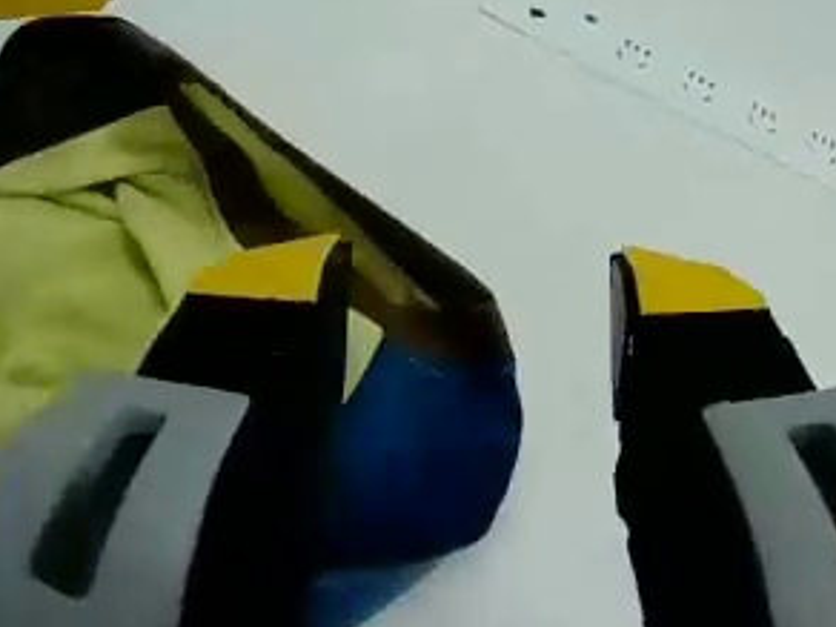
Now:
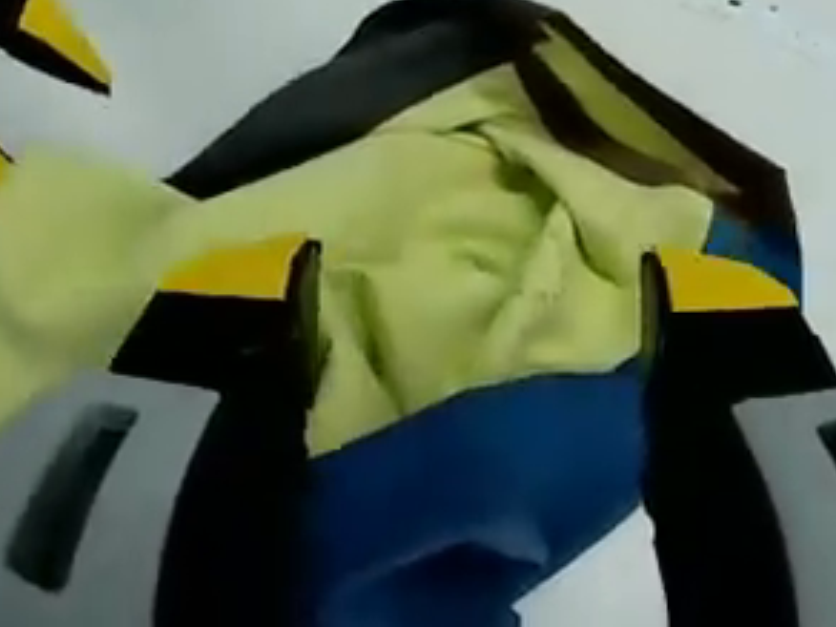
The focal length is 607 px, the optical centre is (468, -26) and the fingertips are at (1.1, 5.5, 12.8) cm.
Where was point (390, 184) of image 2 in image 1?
out of view
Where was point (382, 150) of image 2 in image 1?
out of view
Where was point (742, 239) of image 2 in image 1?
[424, 374]
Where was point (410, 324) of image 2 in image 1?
out of view
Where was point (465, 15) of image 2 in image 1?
[96, 48]
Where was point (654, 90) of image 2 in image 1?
[323, 161]
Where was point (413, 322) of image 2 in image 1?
out of view
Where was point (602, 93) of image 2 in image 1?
[269, 159]
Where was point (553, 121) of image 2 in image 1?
[220, 184]
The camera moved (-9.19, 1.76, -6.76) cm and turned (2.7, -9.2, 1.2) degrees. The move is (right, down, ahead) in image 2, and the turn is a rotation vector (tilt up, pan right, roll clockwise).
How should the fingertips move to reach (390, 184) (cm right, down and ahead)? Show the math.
Same point in image 1: out of view, so can't triangulate
Estimated depth ≈ 19.1 cm
Right of the camera ≈ -2.6 cm
Down from the camera ≈ 6.9 cm
Offset = (right, down, depth) - fingertips = (-2.6, 6.9, 19.1) - (1.1, 5.5, 12.8) = (-3.7, 1.4, 6.3) cm
Would the fingertips close on that exact spot? no
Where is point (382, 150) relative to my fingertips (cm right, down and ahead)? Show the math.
Same point in image 1: out of view, so can't triangulate
Estimated depth ≈ 19.6 cm
Right of the camera ≈ -2.9 cm
Down from the camera ≈ 5.9 cm
Offset = (right, down, depth) - fingertips = (-2.9, 5.9, 19.6) - (1.1, 5.5, 12.8) = (-4.0, 0.4, 6.8) cm
Would the fingertips close on that exact spot? no
